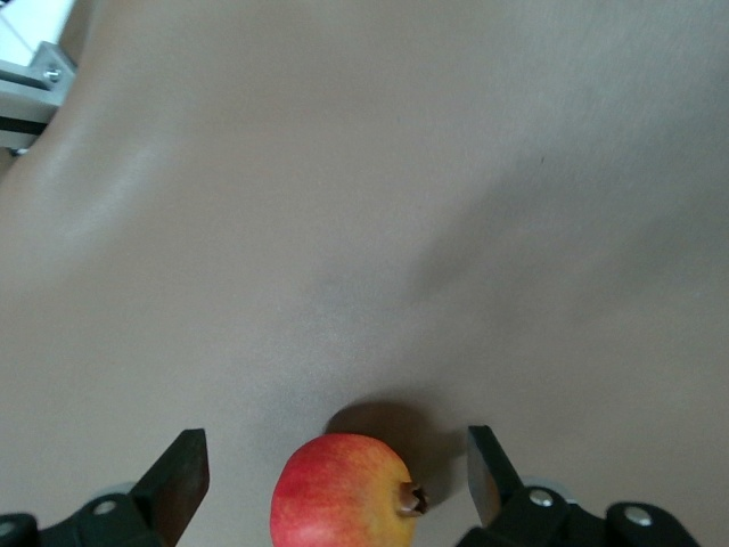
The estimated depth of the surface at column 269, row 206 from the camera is 26.8 cm.
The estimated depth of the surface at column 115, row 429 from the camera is 33.1 cm.
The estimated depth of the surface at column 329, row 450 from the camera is 23.4 cm.
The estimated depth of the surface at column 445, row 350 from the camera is 24.8 cm.
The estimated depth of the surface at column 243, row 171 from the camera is 26.9 cm.
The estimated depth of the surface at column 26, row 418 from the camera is 35.9 cm.
